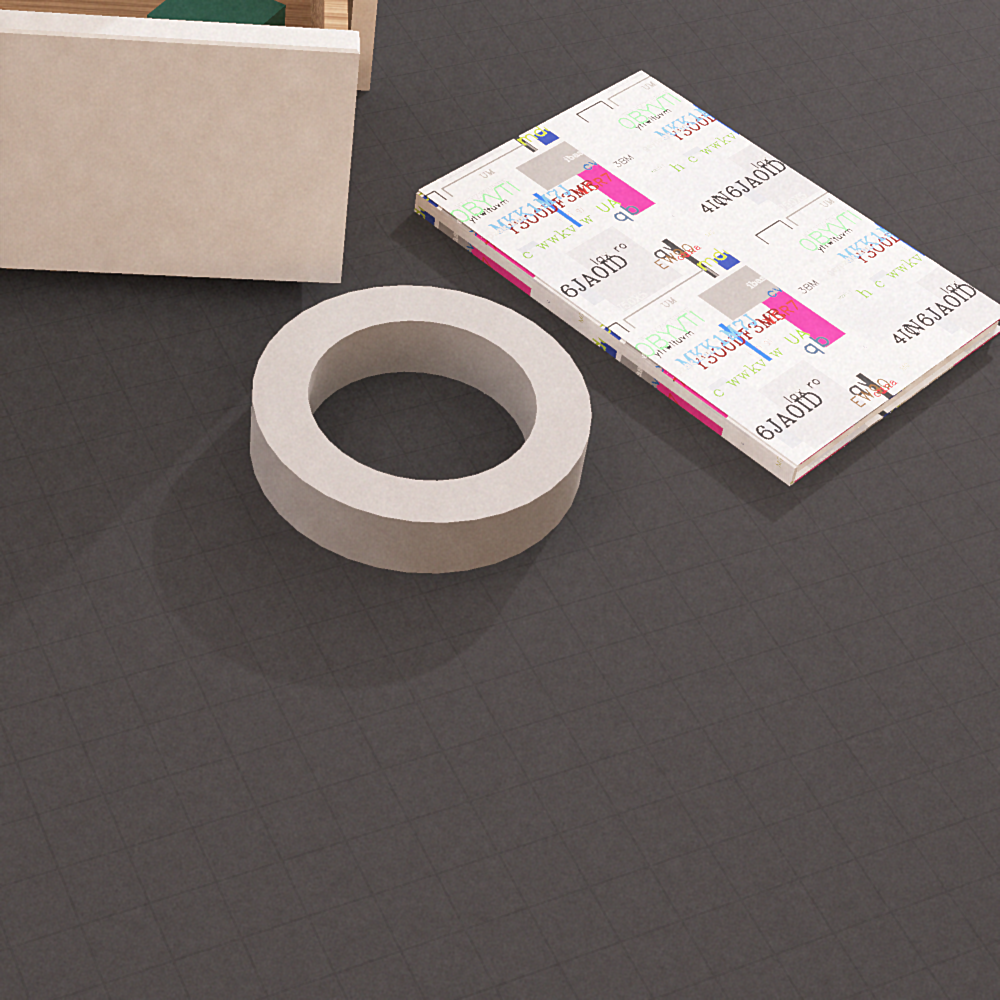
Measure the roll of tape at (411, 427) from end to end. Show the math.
Real size: about 10.9 cm
Edges: (252, 401), (584, 457)
Size in the image = sqrt((584 - 252)^2 + (457 - 401)^2) = 337 px
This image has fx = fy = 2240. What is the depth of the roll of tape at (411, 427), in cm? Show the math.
Distance from the camera = focal length * real size / size in the image = 2240 * 10.9 / 337 = 72.5 cm
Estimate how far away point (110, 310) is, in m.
0.79
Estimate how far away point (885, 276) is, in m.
0.83
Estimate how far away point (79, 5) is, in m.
0.89
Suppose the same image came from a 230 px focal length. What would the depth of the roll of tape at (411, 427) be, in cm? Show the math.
Distance from the camera = focal length * real size / size in the image = 230 * 10.9 / 337 = 7.4 cm
